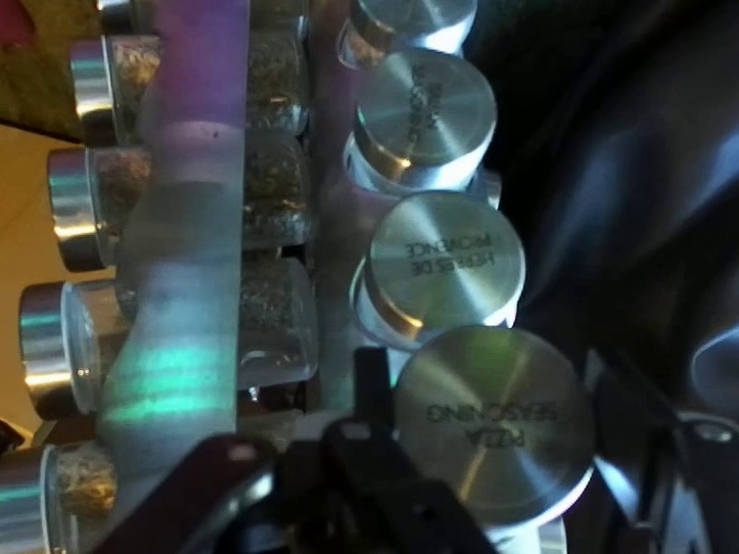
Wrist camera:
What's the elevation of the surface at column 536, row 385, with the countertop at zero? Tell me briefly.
It's 11.6 inches up.
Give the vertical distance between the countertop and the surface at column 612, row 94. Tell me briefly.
It's 2.1 inches up.
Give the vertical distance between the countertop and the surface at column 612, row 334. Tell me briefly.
Its height is 6.4 inches.
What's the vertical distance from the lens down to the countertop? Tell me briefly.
The camera is at 13.7 inches.
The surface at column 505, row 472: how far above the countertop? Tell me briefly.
It's 12.3 inches up.
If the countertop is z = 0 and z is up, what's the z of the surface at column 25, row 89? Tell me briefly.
It's 0.0 inches up.
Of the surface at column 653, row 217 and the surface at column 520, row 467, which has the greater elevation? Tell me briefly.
The surface at column 520, row 467 is higher.
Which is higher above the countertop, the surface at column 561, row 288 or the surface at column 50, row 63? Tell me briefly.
It's the surface at column 561, row 288.
